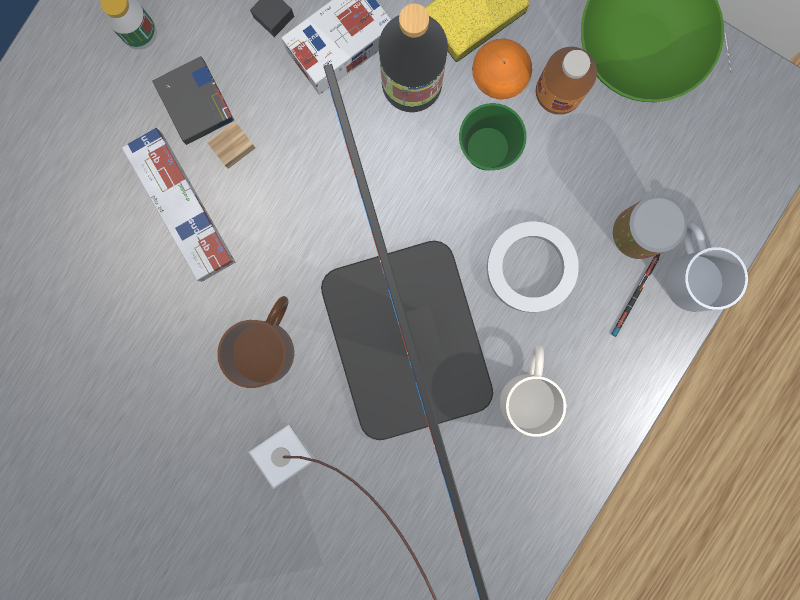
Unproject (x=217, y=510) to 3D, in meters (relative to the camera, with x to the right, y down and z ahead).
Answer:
(-0.226, 0.260, 1.501)

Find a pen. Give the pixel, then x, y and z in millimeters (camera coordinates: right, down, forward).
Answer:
(635,295), at (291, -6, 1501)

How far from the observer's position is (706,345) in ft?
7.943

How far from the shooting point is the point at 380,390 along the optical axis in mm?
1495

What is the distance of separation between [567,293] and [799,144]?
349mm

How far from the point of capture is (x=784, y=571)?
240.6cm

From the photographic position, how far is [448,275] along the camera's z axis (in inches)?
59.05

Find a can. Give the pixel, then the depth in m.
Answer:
[650, 227], 1.389 m

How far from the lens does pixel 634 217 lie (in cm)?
138.9

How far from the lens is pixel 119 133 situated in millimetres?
1517

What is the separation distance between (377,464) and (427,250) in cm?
27.2

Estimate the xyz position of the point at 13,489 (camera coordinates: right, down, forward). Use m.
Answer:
(-0.478, 0.234, 1.502)

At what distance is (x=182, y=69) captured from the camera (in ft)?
4.891

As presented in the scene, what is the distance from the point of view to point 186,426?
1.504 m

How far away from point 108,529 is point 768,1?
137.2 centimetres

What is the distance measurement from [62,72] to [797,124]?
0.921 m
